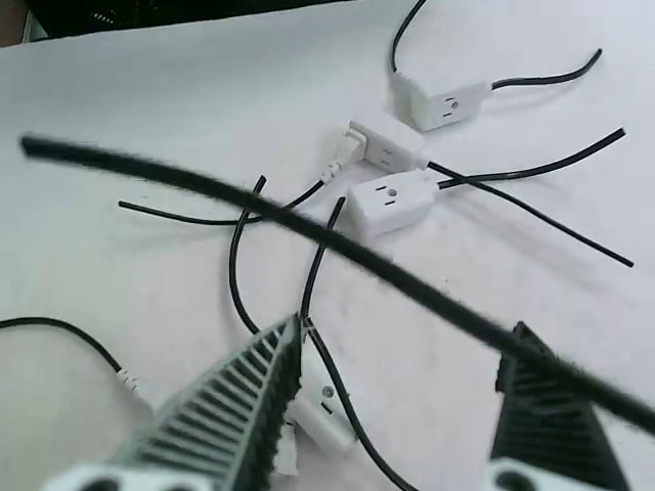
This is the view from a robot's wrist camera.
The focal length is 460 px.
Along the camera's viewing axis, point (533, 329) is 25.8 centimeters out.
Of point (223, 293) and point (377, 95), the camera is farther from point (377, 95).
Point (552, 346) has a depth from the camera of 25.3 centimeters.
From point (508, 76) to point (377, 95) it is 10.5 centimeters.
